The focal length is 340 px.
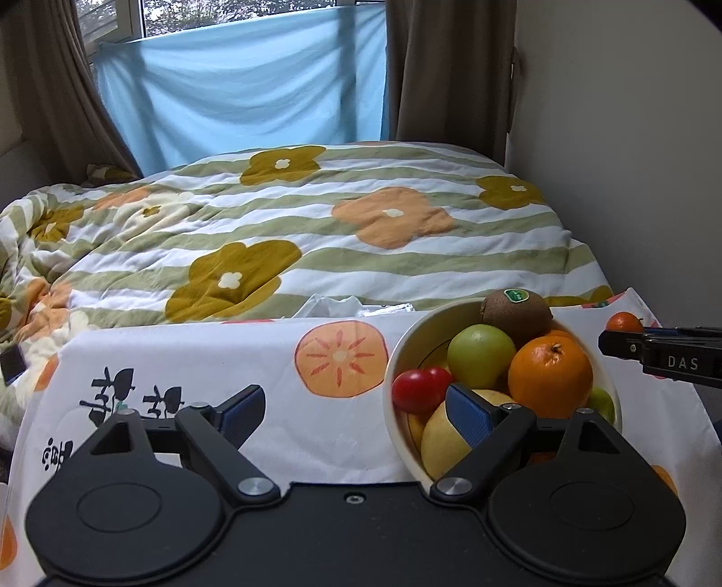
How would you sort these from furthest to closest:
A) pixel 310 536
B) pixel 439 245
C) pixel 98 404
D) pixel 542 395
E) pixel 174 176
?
pixel 174 176, pixel 439 245, pixel 98 404, pixel 542 395, pixel 310 536

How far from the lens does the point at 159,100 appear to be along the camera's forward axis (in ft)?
3.537

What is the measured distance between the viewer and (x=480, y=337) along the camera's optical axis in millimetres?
236

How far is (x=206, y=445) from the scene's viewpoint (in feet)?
0.250

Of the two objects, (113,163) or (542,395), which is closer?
(542,395)

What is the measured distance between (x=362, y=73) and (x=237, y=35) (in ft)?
1.843

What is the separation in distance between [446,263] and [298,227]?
0.339 meters

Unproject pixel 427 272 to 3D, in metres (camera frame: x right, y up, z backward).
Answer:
(0.141, 0.080, -0.649)

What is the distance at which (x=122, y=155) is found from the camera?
116.5cm

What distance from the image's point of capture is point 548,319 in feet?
0.819

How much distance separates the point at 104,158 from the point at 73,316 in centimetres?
104.9

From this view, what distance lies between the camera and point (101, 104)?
94.1cm

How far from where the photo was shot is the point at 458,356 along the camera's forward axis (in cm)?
24.2

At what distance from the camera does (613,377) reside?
260mm

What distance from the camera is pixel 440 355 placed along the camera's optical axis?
280 millimetres

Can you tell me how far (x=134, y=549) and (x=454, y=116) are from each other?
1489mm

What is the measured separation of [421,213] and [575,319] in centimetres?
54.1

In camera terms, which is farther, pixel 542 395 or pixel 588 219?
pixel 588 219

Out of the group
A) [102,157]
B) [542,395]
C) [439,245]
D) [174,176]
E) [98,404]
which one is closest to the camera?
[542,395]

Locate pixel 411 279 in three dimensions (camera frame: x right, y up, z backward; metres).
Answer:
(0.106, 0.064, -0.636)

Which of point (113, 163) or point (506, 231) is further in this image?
point (113, 163)

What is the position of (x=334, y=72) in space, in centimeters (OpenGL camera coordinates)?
(-8.8, 101.0, -115.0)

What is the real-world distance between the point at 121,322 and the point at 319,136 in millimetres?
1158
